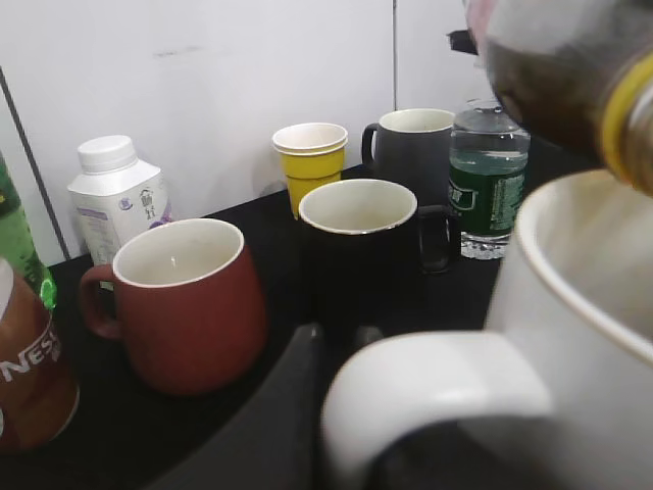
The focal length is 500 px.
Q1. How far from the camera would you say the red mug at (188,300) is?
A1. 272 mm.

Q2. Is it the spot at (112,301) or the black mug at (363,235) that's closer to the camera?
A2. The black mug at (363,235).

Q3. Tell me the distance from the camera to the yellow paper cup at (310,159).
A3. 461 mm.

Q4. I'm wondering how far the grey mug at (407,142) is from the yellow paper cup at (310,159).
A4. 93 mm.

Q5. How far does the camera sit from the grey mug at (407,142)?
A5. 471 mm.

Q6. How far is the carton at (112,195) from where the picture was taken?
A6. 361 mm.

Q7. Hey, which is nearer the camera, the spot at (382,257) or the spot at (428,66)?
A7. The spot at (382,257).

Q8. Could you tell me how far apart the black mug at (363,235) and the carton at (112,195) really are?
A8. 186 mm.

